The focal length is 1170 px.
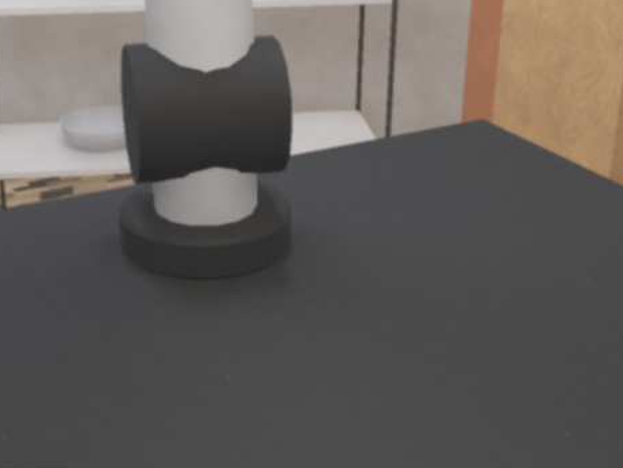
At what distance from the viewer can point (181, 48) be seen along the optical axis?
2.882 feet

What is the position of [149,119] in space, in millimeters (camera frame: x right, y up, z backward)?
(-121, 85, -868)

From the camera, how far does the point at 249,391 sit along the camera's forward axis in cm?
77.3

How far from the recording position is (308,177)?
111.7 cm

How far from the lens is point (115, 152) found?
7.077ft

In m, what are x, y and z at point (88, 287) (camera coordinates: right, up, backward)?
(-0.173, -0.041, -0.903)

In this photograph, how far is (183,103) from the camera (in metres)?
0.872

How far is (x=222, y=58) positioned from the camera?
885 millimetres

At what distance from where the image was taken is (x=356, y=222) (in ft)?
3.364

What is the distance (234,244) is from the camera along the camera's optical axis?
35.73 inches

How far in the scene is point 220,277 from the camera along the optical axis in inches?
36.14

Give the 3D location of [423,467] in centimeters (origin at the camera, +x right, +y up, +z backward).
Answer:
(6.7, -13.9, -70.3)
